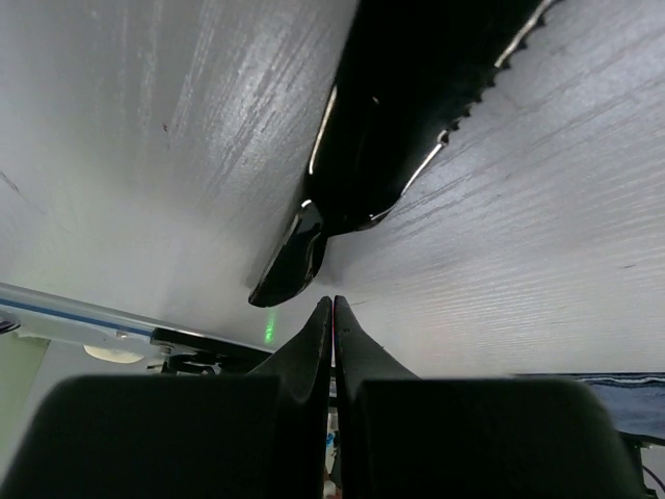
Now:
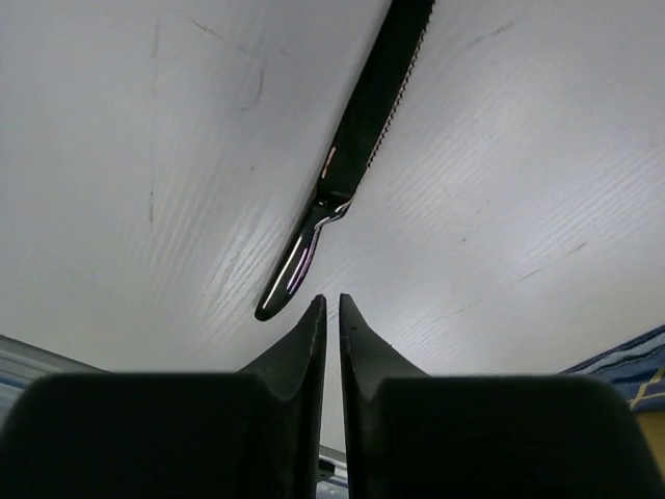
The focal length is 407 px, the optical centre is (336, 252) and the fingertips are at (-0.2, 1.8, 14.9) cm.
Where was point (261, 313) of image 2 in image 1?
[257, 301]
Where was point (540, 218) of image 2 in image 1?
out of view
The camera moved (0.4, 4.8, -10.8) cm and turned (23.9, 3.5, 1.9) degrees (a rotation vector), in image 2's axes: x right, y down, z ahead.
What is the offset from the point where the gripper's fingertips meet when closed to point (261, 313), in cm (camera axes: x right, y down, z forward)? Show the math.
Match in image 1: (257, 301)
Lens distortion: small
Corrected for the turn = (257, 301) rotated by (-23.9, -3.5, -1.9) degrees = (221, 501)
Parallax in y = 501 - 313 = 188 px
Pixels from centre = 501 - 252 = 249 px
Depth = (focal length * move down - pixels from centre * move ahead) / parallax = (407 * 4.8 - 249 * (-10.8)) / 188 = (1953.6 - (-2689.2)) / 188 = 4642.8 / 188 = 24.7 cm
Right of the camera = (x - centre x) * depth / focal length = (261 - 336) * 24.7 / 407 = -4.6 cm
Down from the camera = (y - centre y) * depth / focal length = (313 - 252) * 24.7 / 407 = 3.7 cm
Offset = (right, down, depth) - fingertips = (-4.6, 3.7, 24.7) - (-0.2, 1.8, 14.9) = (-4.4, 1.9, 9.8) cm
Would closing now pinch that exact spot? no
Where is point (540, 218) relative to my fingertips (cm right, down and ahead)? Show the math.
Match in image 1: out of view, so can't triangulate
Estimated depth ~ 18.9 cm
Right of the camera = (x - centre x) * depth / focal length = (540 - 336) * 18.9 / 407 = 9.5 cm
Down from the camera = (y - centre y) * depth / focal length = (218 - 252) * 18.9 / 407 = -1.6 cm
Offset = (right, down, depth) - fingertips = (9.5, -1.6, 18.9) - (-0.2, 1.8, 14.9) = (9.7, -3.4, 4.0) cm
Would closing now pinch that exact spot? no
